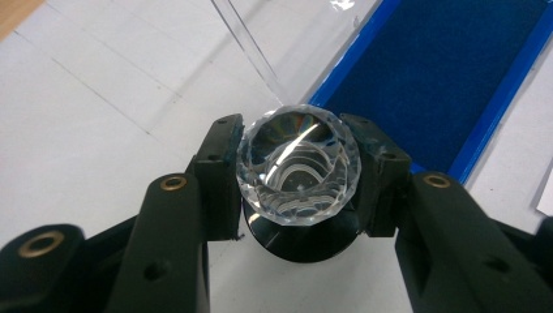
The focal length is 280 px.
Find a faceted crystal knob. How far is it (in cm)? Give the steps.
Position in the image: (284, 134)
Edges: (298, 106), (298, 224)
Size in pixels = 224 − 106 = 118 px
True size ≈ 4.1 cm
Distance from the camera = focal length × true size ÷ size in pixels = 280 × 4.1 ÷ 118 = 9.7 cm
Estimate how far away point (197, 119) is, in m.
0.170
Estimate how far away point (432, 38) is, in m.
0.151
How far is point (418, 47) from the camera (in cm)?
15.0
